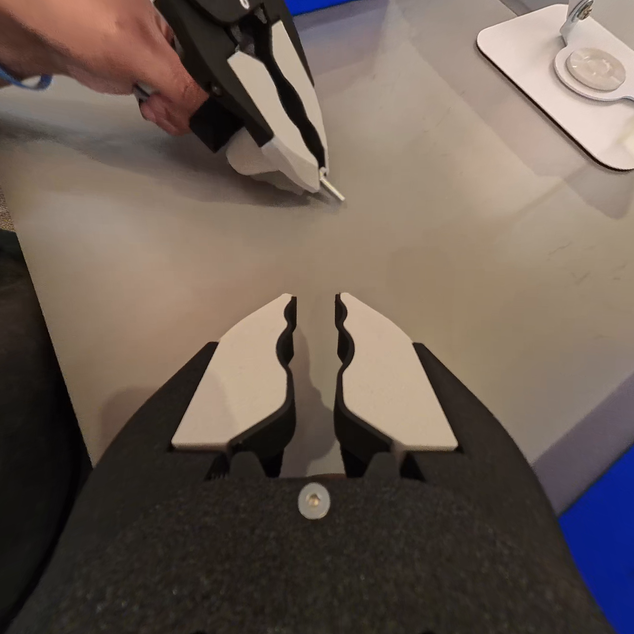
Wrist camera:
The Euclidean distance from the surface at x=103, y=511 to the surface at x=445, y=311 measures 21.3 cm.
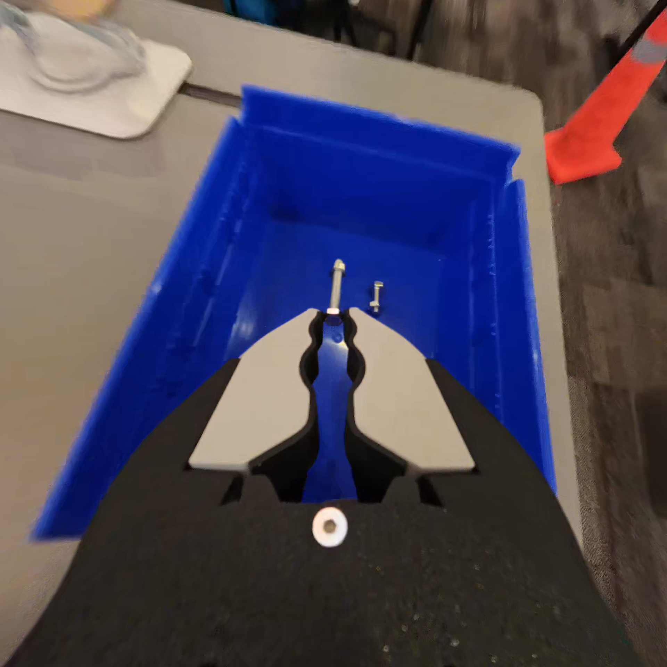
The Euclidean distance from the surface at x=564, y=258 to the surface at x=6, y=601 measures 168.2 cm.
